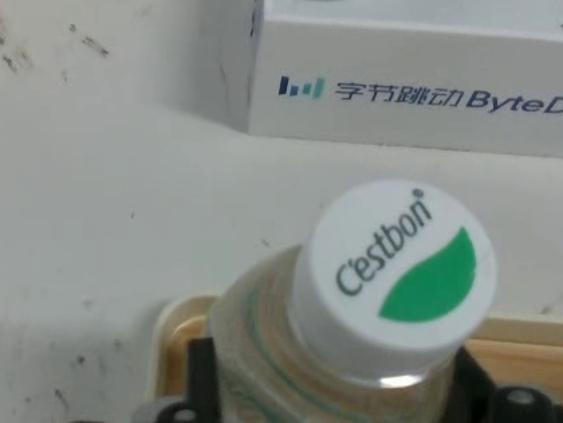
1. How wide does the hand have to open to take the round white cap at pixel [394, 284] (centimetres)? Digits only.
3.2
